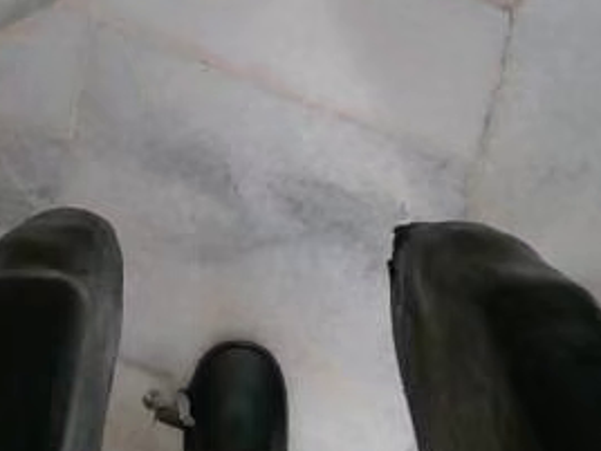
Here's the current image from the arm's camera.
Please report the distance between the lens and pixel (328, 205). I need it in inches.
26.1 in
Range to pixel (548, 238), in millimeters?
677 mm
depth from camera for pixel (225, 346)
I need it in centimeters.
65.6 cm
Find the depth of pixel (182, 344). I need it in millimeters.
657 mm
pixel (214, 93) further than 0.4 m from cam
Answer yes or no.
Yes
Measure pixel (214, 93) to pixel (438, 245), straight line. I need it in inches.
22.6 in
